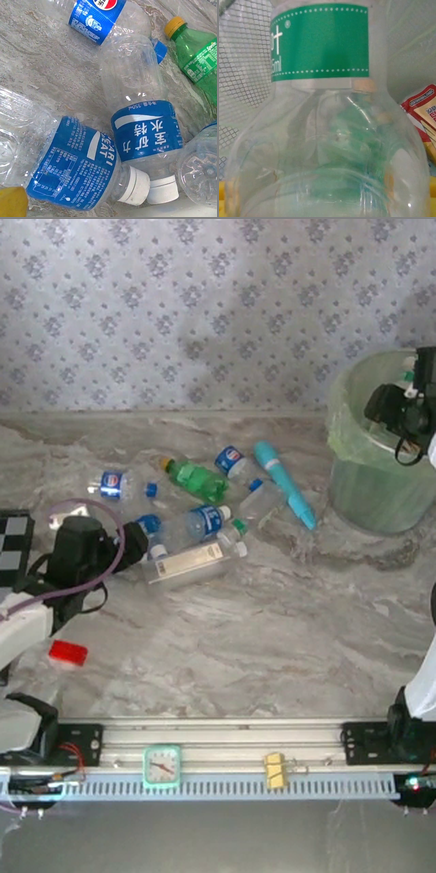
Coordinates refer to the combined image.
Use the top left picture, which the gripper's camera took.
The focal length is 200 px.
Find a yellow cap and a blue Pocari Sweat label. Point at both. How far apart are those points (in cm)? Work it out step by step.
Yellow cap: at (175, 27), depth ≈ 28.0 cm
Blue Pocari Sweat label: at (67, 165), depth ≈ 12.9 cm
Difference across the image ≈ 19.6 cm
Depth difference = 28.0 − 12.9 = 15.1 cm
Straight-line distance = √(difference across the image² + depth difference²) = √(19.6² + 15.1²) = 24.7 cm
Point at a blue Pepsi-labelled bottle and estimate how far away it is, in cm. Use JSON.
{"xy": [99, 12], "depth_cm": 19.8}
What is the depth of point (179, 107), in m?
0.276
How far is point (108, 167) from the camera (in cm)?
13.8
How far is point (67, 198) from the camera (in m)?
0.133
